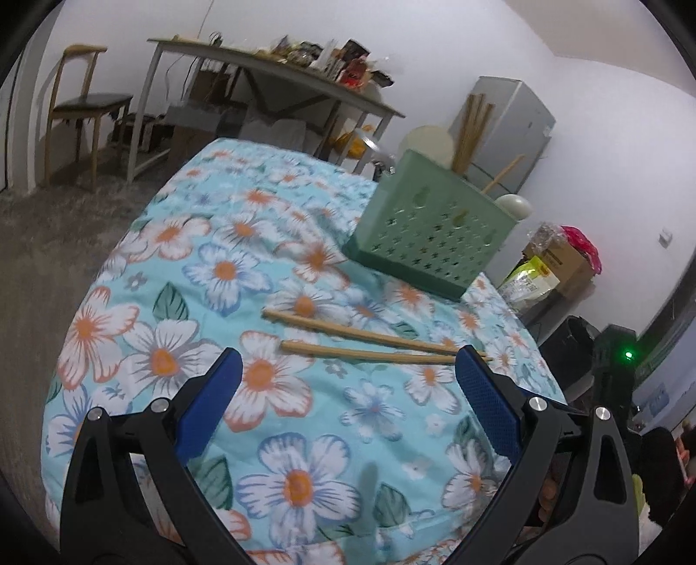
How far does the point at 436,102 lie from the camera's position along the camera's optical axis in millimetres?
1980

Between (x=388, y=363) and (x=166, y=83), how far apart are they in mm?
2249

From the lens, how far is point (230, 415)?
115mm

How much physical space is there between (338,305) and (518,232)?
2.369 metres

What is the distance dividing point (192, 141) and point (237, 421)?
1372 mm

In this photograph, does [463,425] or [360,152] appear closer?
[463,425]

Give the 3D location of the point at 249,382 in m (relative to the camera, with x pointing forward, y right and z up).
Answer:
(0.135, -0.057, -0.060)

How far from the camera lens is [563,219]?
159.0cm

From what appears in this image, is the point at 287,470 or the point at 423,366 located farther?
the point at 423,366

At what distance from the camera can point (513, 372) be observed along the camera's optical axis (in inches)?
10.83

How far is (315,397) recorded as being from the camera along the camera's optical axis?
0.484 feet

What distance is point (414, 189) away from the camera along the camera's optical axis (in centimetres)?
25.0

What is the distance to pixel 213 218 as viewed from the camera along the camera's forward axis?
211 mm

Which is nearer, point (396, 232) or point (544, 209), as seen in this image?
point (396, 232)

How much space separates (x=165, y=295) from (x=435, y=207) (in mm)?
257

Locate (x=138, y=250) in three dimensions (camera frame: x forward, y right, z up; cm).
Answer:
(15.8, -16.3, 2.0)

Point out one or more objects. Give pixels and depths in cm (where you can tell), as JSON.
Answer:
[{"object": "long cluttered table", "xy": [278, 73], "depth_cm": 80.2}, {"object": "floral tablecloth", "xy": [226, 270], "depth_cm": 18.4}, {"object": "grey fridge", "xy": [509, 126], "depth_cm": 158.8}, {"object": "green perforated utensil holder", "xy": [430, 230], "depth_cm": 28.3}, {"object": "wooden chair", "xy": [82, 104]}]

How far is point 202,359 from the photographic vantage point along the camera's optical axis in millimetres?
128
